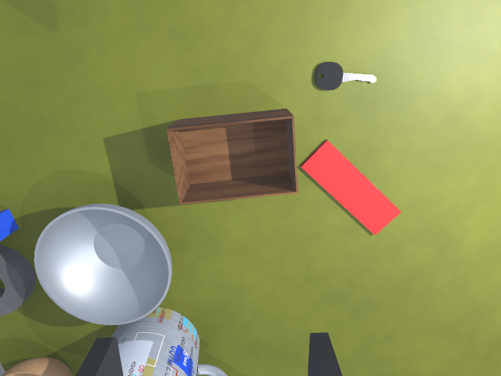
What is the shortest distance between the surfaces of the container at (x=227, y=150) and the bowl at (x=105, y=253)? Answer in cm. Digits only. 3.6
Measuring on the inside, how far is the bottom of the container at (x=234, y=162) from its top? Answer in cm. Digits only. 4.8
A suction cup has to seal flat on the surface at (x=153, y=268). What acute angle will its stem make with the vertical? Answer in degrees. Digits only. 38
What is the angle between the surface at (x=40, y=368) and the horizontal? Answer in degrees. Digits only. 83
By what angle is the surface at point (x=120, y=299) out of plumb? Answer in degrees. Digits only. 39
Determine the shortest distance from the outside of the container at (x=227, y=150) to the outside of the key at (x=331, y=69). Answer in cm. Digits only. 3.2
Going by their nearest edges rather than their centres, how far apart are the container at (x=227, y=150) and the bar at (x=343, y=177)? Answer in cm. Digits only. 0.9
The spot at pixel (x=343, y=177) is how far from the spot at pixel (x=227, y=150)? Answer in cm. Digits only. 10.9
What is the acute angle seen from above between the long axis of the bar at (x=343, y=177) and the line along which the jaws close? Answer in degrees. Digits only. 43
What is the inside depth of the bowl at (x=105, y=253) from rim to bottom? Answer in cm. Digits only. 4.1
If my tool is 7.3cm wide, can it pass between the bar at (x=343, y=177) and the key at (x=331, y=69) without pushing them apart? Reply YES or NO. NO
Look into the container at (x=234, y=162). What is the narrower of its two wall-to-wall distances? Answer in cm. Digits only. 5.8
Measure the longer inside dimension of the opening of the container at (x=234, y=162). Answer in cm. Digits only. 9.2
